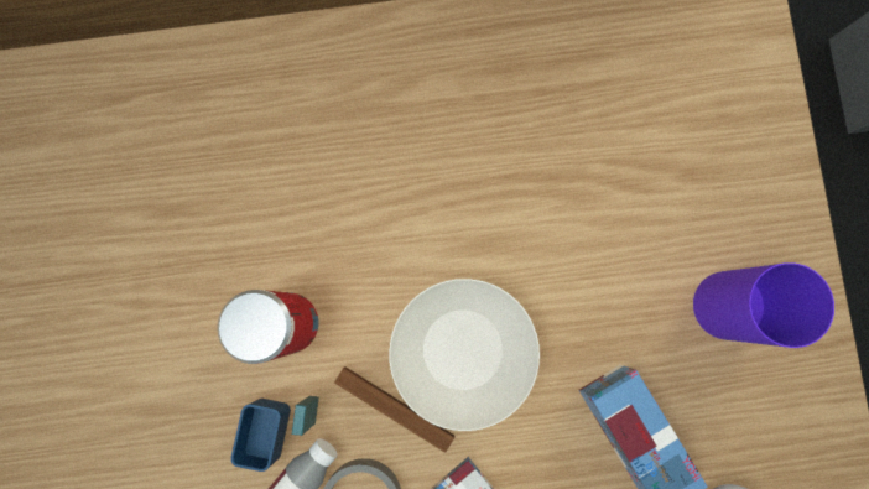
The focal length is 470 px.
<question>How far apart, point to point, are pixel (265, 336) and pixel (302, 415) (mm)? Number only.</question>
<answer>107</answer>
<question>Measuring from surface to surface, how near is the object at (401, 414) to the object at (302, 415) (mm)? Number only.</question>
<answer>27</answer>
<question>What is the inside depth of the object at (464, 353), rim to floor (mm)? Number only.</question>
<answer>51</answer>
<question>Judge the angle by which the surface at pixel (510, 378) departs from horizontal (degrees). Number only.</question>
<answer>55</answer>
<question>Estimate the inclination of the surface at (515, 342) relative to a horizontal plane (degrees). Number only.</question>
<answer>54</answer>
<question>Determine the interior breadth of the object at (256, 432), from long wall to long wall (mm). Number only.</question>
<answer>39</answer>
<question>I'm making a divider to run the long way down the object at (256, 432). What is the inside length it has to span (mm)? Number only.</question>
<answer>65</answer>
